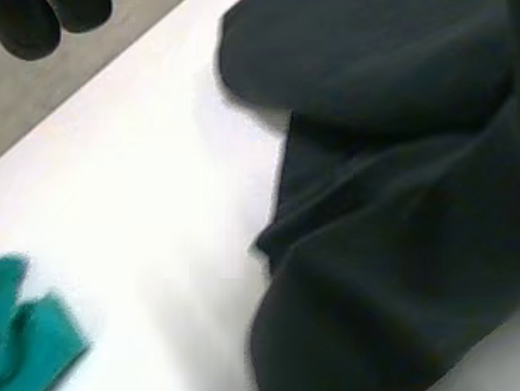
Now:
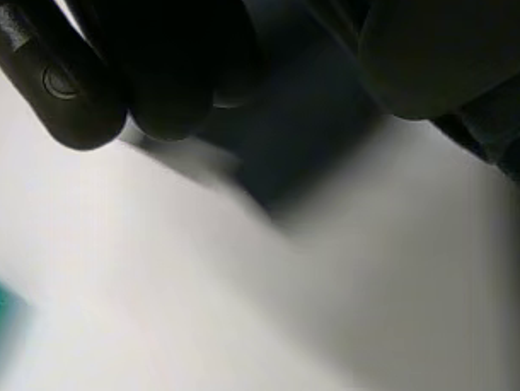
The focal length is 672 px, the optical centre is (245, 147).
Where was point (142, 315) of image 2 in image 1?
out of view
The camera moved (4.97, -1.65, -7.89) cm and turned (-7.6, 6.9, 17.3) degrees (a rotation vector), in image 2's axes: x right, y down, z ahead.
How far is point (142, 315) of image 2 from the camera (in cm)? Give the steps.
Same point in image 1: out of view, so can't triangulate
Depth ≈ 34.0 cm
